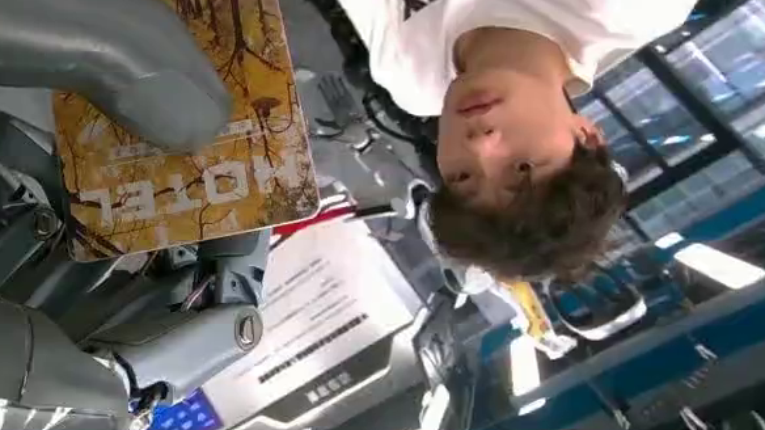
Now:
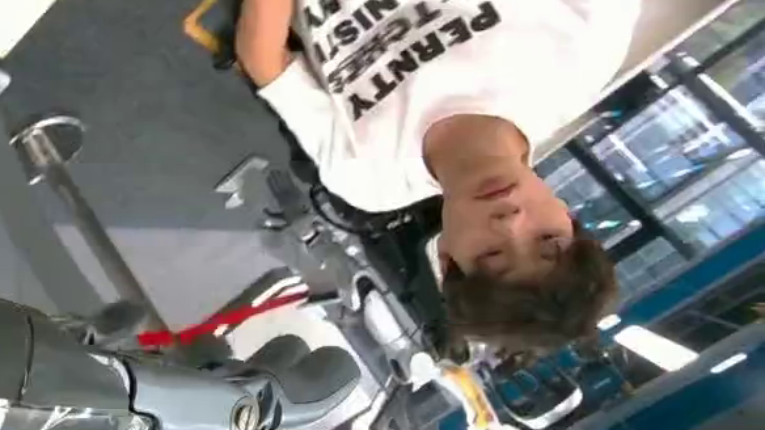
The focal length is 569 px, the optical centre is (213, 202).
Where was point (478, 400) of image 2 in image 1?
[534, 310]
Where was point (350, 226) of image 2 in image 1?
[405, 133]
